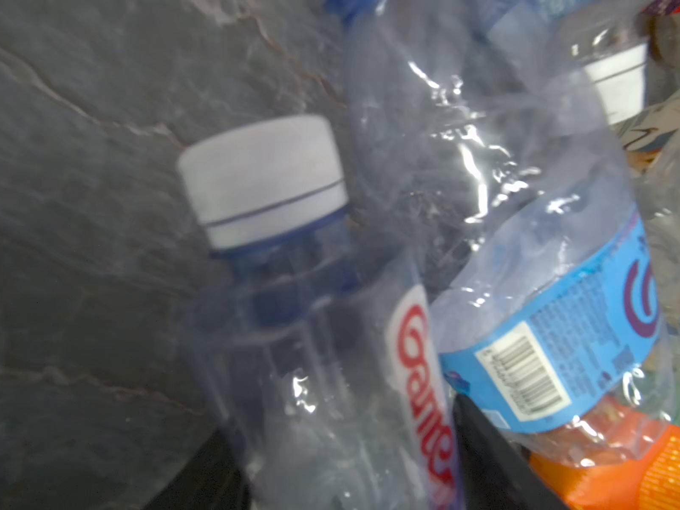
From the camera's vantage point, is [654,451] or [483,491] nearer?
[483,491]

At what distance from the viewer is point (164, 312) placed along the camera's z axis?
88 millimetres

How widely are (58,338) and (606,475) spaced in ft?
0.710

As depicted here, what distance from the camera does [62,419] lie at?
82mm

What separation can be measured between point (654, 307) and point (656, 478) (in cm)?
9.6

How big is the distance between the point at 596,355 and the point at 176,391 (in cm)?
14.1

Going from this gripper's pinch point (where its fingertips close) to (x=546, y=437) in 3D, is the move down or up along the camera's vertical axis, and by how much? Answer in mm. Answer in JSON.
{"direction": "down", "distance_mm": 18}

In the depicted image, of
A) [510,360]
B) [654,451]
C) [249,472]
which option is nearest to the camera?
[249,472]

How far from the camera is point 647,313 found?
0.100m

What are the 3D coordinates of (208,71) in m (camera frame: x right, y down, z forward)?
(-0.039, -0.050, 0.085)

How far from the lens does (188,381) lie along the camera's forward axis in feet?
0.305

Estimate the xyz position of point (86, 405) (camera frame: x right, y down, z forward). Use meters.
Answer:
(-0.071, 0.040, 0.083)

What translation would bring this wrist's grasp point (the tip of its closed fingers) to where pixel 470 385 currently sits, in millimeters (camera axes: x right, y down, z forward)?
(47, -4, 12)

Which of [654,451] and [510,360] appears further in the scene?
[654,451]

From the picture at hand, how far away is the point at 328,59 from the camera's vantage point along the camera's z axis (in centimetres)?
9.7

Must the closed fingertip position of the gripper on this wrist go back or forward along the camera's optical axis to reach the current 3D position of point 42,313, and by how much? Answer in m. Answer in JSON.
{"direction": "back", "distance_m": 0.018}

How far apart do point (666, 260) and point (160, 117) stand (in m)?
0.189

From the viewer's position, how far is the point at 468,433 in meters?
0.080

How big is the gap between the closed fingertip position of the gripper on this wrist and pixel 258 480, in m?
0.034

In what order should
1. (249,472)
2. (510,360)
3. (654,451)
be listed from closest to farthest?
(249,472) < (510,360) < (654,451)

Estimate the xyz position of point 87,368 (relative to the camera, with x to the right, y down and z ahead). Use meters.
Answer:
(-0.070, 0.030, 0.082)

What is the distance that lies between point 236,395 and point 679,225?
0.168 m

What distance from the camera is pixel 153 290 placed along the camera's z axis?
0.284ft

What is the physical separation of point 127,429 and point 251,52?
0.371 ft

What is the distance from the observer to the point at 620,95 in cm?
9.4

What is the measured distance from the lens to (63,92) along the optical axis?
2.89 inches

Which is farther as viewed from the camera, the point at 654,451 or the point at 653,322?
the point at 654,451
